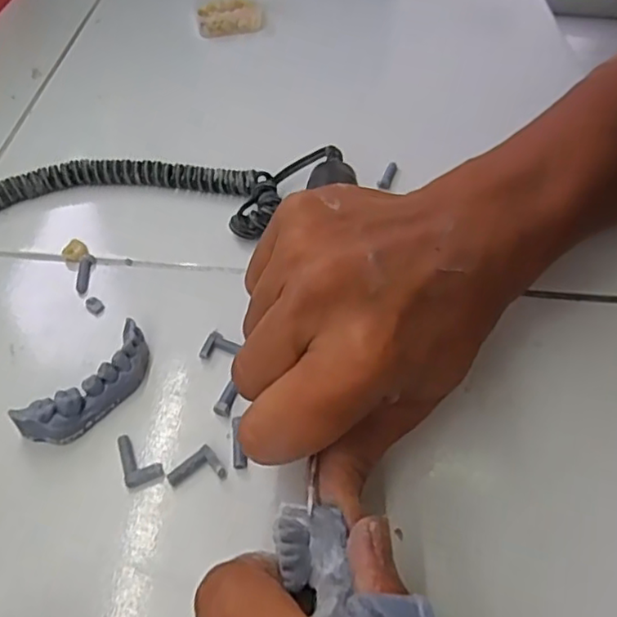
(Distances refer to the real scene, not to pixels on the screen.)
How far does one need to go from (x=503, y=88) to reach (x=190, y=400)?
1.931 ft

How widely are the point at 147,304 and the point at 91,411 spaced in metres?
0.063

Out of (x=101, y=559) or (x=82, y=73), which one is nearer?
(x=101, y=559)

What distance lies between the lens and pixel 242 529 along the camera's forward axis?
0.844 ft

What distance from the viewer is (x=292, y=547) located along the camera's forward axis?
219mm

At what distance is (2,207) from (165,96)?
38.7 cm

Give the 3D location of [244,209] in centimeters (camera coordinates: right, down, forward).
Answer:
(-3.6, -5.7, 34.2)

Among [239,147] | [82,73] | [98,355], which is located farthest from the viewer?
[239,147]

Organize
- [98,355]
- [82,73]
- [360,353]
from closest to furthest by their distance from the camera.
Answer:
[360,353], [98,355], [82,73]

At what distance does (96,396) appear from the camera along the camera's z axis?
271 mm

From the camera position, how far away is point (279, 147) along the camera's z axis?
0.744 meters

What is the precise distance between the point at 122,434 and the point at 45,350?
6.2 cm

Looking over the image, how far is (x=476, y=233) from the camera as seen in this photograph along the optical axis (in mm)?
256

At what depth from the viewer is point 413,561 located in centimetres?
25.9

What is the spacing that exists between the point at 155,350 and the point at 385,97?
509mm

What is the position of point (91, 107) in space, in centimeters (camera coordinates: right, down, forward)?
(-25.3, -23.2, 66.1)

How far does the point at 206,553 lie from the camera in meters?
0.253

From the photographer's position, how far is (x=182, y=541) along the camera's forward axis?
0.254m

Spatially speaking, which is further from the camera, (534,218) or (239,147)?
(239,147)

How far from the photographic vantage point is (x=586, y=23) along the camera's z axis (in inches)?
73.94

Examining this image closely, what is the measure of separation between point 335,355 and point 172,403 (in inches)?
4.00

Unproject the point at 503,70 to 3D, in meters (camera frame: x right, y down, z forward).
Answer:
(0.225, -0.273, 0.682)

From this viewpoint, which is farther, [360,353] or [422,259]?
[422,259]
